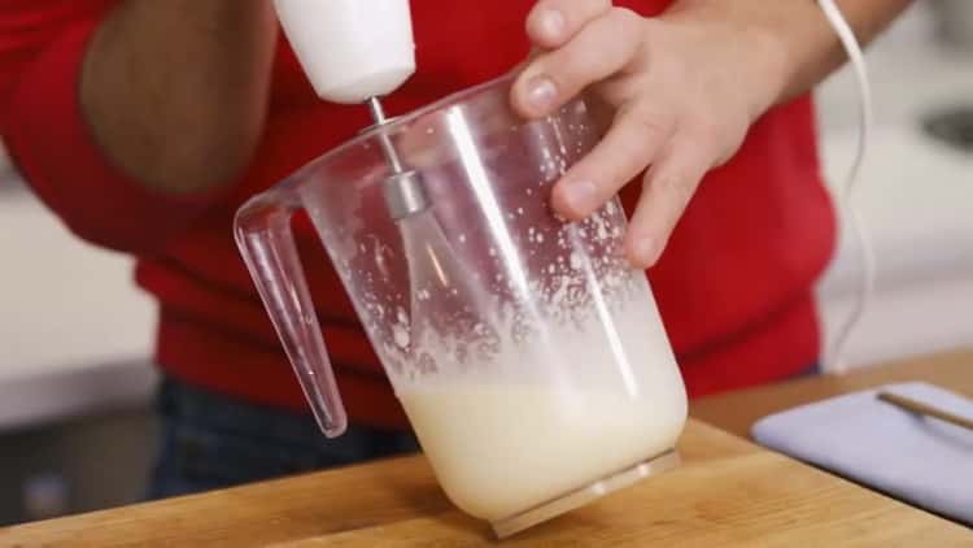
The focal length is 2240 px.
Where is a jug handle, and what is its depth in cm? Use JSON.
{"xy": [288, 300], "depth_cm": 109.9}
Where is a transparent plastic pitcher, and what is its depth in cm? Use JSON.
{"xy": [481, 304], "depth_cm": 104.1}
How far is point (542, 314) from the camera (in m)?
1.038
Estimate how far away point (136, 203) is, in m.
1.359
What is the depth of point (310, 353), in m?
1.111
